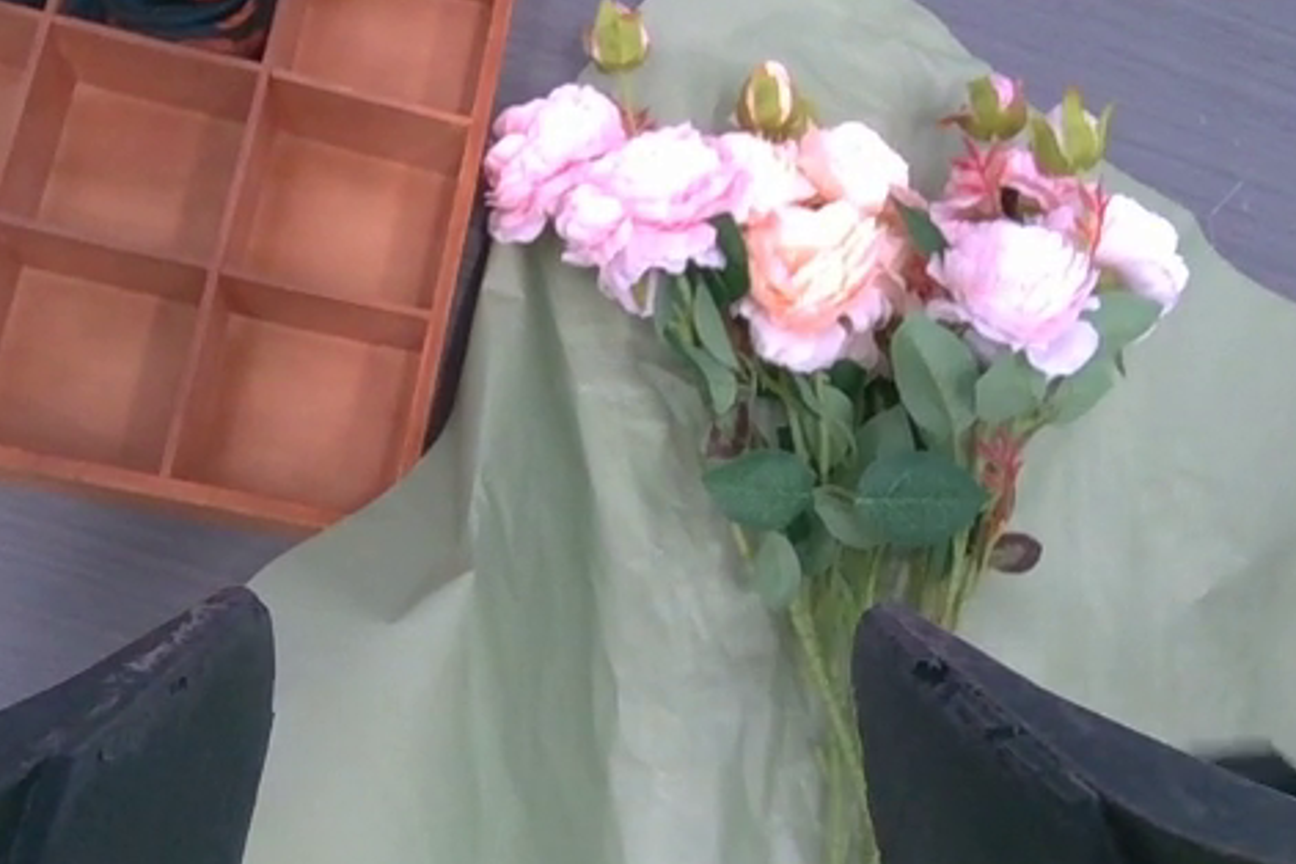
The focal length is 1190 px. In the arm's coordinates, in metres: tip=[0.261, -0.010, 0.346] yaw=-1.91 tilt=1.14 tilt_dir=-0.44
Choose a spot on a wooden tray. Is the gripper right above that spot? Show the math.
Wooden tray: pixel (70, 271)
Where the gripper would land: (425, 718)
Error right in the image ≈ -0.137 m
Error up in the image ≈ 0.179 m
Image right, in the arm's axes = (cos(yaw), sin(yaw)) = (cos(-1.91), sin(-1.91)) = (-0.333, -0.943)
Image up, in the arm's axes = (-sin(yaw), cos(yaw)) = (0.943, -0.333)
Move = error right × image right + error up × image up = -0.137 × (-0.333, -0.943) + 0.179 × (0.943, -0.333) = (0.214, 0.070) m
New position = tip + move = (0.261, -0.010) + (0.214, 0.070) = (0.475, 0.060) m
Length of the move = √(0.214² + 0.070²) = 0.225 m
Lined up (within 0.02 m)? 0.225 ≥ 0.02, so no
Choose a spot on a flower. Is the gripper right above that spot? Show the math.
Flower: pixel (557, 133)
Where the gripper would land: (425, 718)
Error right in the image ≈ 0.049 m
Error up in the image ≈ 0.229 m
Image right, in the arm's axes = (cos(yaw), sin(yaw)) = (cos(-1.91), sin(-1.91)) = (-0.333, -0.943)
Image up, in the arm's axes = (-sin(yaw), cos(yaw)) = (0.943, -0.333)
Move = error right × image right + error up × image up = 0.049 × (-0.333, -0.943) + 0.229 × (0.943, -0.333) = (0.200, -0.122) m
New position = tip + move = (0.261, -0.010) + (0.200, -0.122) = (0.461, -0.132) m
Length of the move = √(0.200² + (-0.122)²) = 0.234 m
Lined up (within 0.02 m)? 0.234 ≥ 0.02, so no
